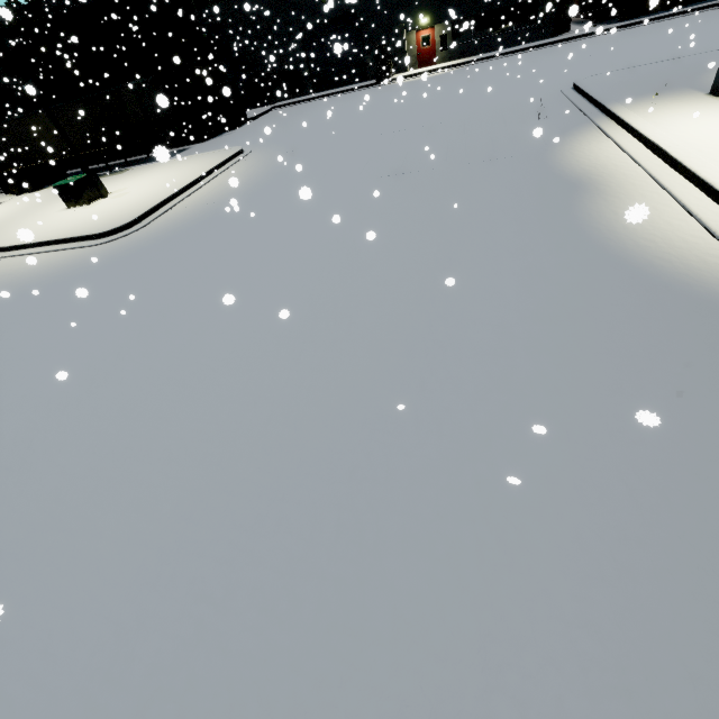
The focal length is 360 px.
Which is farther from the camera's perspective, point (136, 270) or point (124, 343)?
point (136, 270)

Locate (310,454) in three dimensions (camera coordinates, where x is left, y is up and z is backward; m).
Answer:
(0.56, -1.09, -4.14)

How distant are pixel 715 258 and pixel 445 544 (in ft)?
18.9

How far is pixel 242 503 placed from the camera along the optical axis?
3863mm

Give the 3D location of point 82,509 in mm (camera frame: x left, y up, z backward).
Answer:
(3265, -1768, -4238)

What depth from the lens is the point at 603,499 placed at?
3.17 meters

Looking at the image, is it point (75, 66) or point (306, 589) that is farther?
point (75, 66)

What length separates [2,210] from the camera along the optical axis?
20.0 metres

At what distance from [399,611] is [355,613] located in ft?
1.17

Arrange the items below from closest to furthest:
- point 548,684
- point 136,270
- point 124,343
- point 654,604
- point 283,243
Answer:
point 548,684
point 654,604
point 124,343
point 283,243
point 136,270

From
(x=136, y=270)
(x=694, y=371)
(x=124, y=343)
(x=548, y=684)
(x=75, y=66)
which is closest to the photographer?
(x=548, y=684)

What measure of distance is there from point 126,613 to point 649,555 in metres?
4.50

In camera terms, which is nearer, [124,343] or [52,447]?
[52,447]

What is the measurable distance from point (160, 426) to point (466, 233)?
6.54 m

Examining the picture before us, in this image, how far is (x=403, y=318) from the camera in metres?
5.68

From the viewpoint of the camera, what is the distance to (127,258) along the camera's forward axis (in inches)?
414

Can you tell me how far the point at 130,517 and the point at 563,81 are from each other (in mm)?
22028

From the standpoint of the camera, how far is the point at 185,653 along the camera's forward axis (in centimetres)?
296

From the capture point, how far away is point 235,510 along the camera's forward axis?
12.5 ft

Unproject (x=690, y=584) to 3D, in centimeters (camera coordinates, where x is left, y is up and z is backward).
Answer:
(-242, -165, -263)

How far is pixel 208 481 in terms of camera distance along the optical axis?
13.6ft

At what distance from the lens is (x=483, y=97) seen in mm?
17156

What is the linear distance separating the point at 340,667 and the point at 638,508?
2747mm
